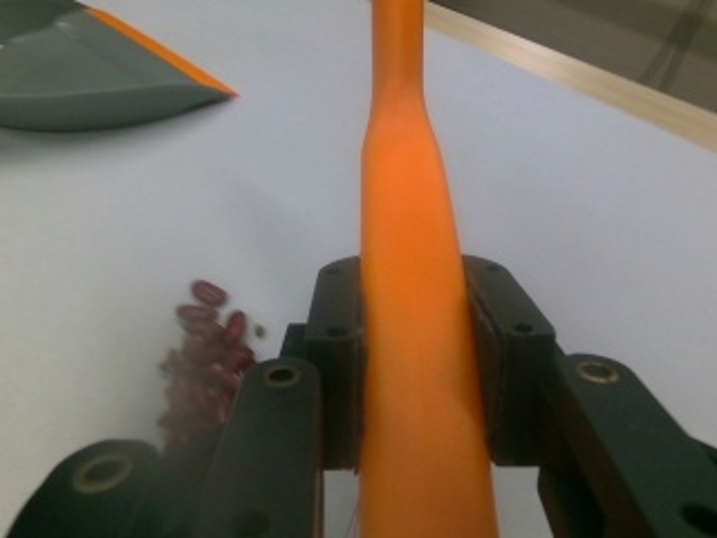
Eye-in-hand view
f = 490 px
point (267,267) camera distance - 21.4 cm.
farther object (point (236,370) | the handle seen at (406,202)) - Point (236,370).
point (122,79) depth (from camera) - 31.5 cm.
